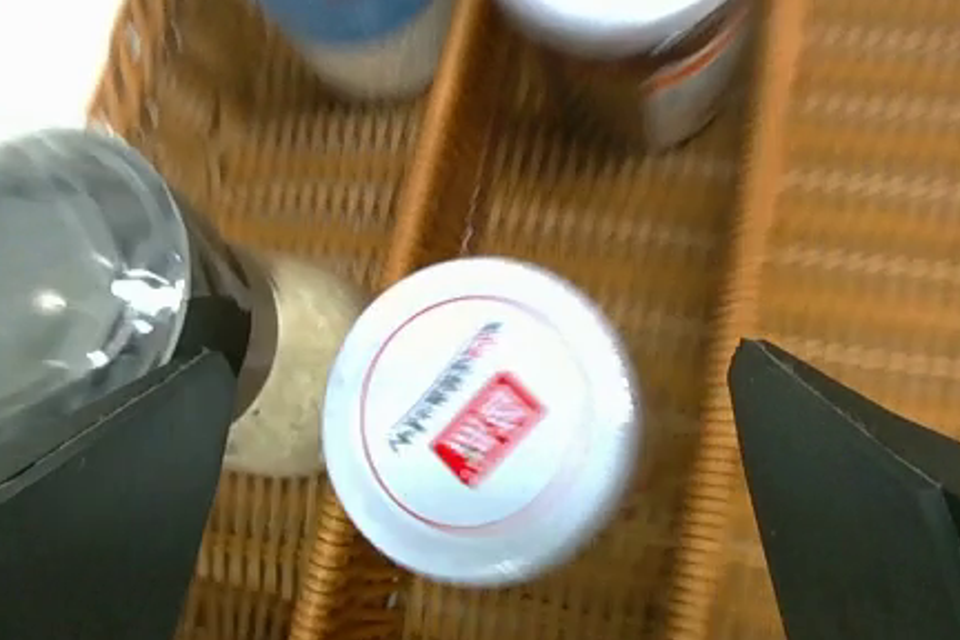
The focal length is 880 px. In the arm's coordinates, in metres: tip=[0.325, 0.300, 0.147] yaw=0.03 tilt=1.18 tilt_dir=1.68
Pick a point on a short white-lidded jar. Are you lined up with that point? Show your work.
Short white-lidded jar: at (481, 418)
Going straight down, the gripper lands at: (502, 382)
Error right in the image ≈ -0.004 m
Error up in the image ≈ -0.007 m
Image right, in the arm's axes = (cos(yaw), sin(yaw)) = (cos(0.03), sin(0.03)) = (1.000, 0.030)
Image up, in the arm's axes = (-sin(yaw), cos(yaw)) = (-0.030, 1.000)
Move = error right × image right + error up × image up = -0.004 × (1.000, 0.030) + (-0.007) × (-0.030, 1.000) = (-0.004, -0.007) m
Target = tip + move = (0.325, 0.300) + (-0.004, -0.007) = (0.321, 0.293) m
Distance to move = √((-0.004)² + (-0.007)²) = 0.008 m
Lined up (within 0.02 m)? 0.008 < 0.02, so yes
